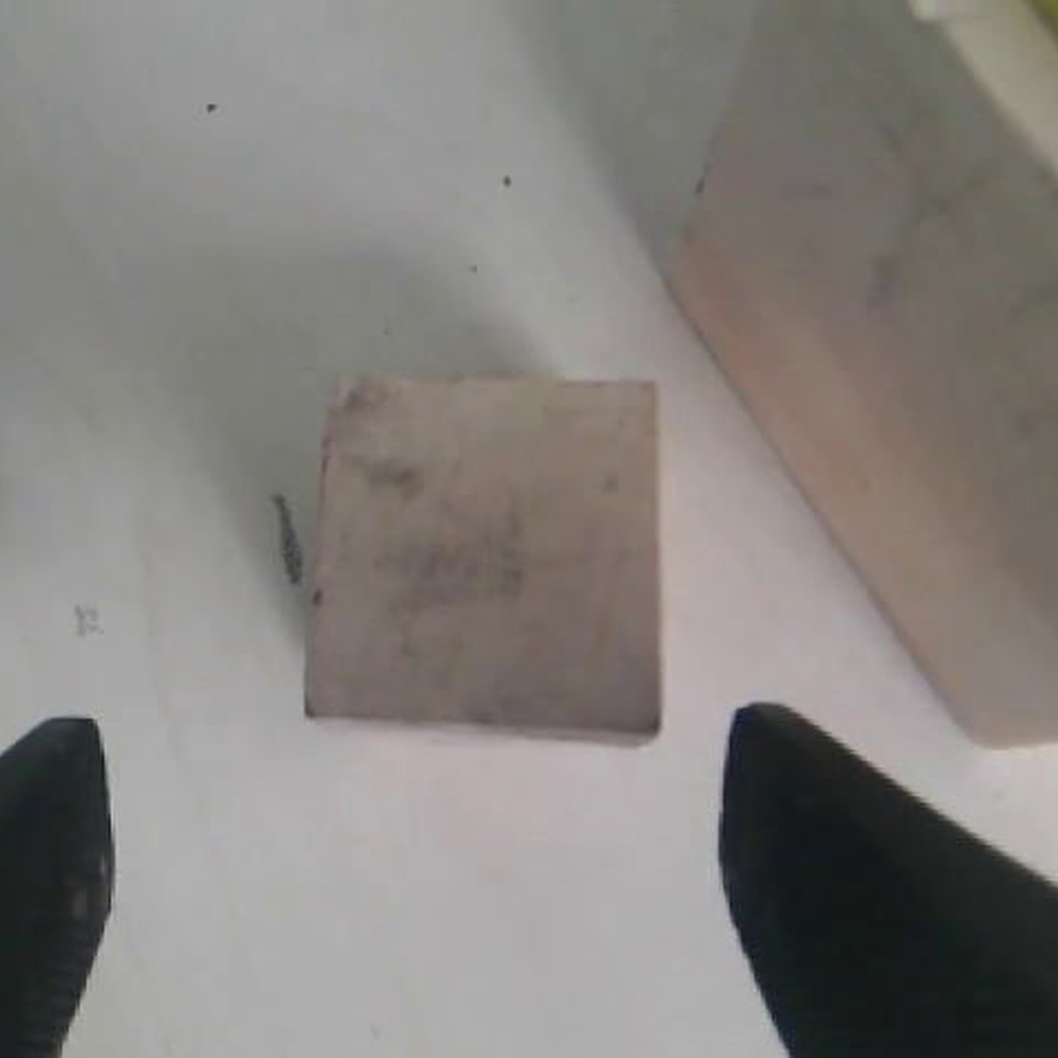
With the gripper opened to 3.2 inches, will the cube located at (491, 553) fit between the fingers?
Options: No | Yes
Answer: Yes
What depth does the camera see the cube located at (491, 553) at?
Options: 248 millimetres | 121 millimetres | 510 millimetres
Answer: 121 millimetres
